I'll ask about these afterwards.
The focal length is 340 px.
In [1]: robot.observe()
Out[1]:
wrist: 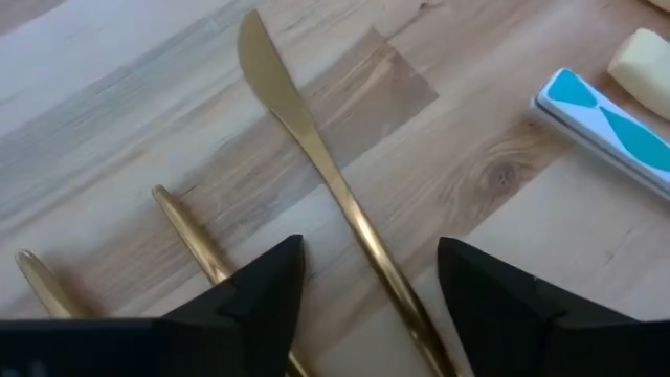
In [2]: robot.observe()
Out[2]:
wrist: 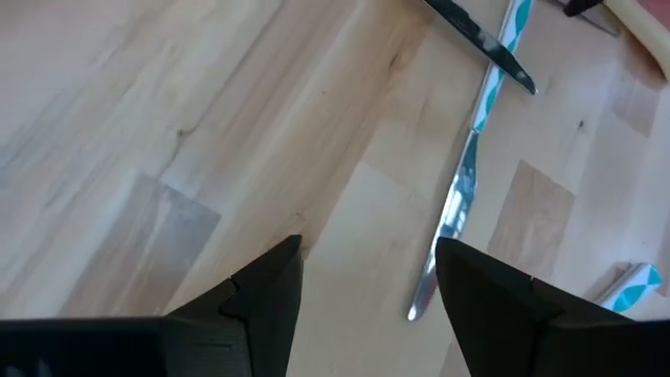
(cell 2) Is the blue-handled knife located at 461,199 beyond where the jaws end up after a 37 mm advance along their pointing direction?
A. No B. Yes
B. Yes
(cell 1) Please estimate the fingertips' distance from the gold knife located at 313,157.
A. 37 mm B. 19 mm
A. 37 mm
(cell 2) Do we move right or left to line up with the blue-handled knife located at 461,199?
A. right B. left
A. right
